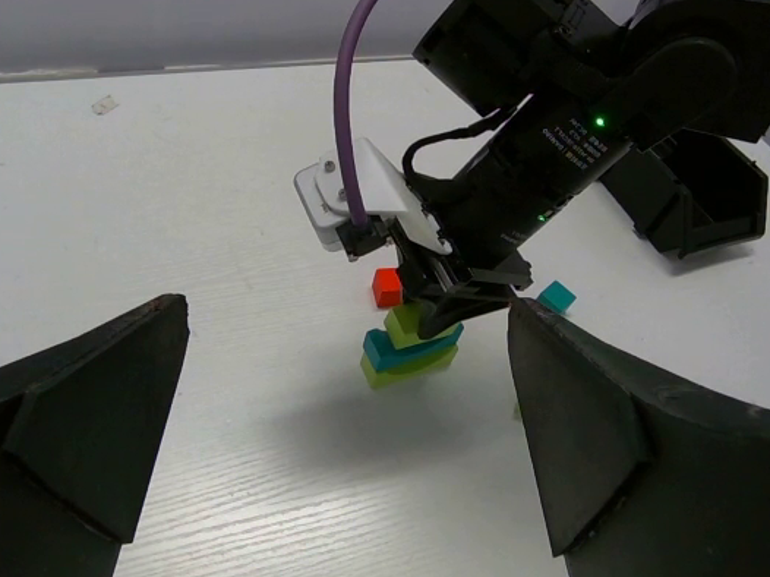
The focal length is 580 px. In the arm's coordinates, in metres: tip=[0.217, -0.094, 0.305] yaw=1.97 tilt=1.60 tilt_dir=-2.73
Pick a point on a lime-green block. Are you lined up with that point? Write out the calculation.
Lime-green block: pixel (436, 362)
Spot straight below the gripper: (273, 566)
Offset right in the image ≈ 0.117 m
Offset up in the image ≈ 0.156 m
Image right, in the arm's axes = (cos(yaw), sin(yaw)) = (cos(1.97), sin(1.97)) = (-0.389, 0.921)
Image up, in the arm's axes = (-sin(yaw), cos(yaw)) = (-0.921, -0.389)
Move = offset right · image right + offset up · image up = 0.117 · (-0.389, 0.921) + 0.156 · (-0.921, -0.389) = (-0.189, 0.047) m
Goal = tip + move = (0.217, -0.094) + (-0.189, 0.047) = (0.028, -0.047) m
Length of the move = √((-0.189)² + 0.047²) = 0.195 m
Lined up (within 0.02 m)? 0.195 ≥ 0.02, so no
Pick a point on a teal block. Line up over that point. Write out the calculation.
Teal block: pixel (384, 356)
Spot straight below the gripper: (273, 566)
Offset right in the image ≈ 0.065 m
Offset up in the image ≈ 0.135 m
Image right, in the arm's axes = (cos(yaw), sin(yaw)) = (cos(1.97), sin(1.97)) = (-0.389, 0.921)
Image up, in the arm's axes = (-sin(yaw), cos(yaw)) = (-0.921, -0.389)
Move = offset right · image right + offset up · image up = 0.065 · (-0.389, 0.921) + 0.135 · (-0.921, -0.389) = (-0.150, 0.007) m
Goal = tip + move = (0.217, -0.094) + (-0.150, 0.007) = (0.067, -0.087) m
Length of the move = √((-0.150)² + 0.007²) = 0.150 m
Already lined up (within 0.02 m)? 0.150 ≥ 0.02, so no
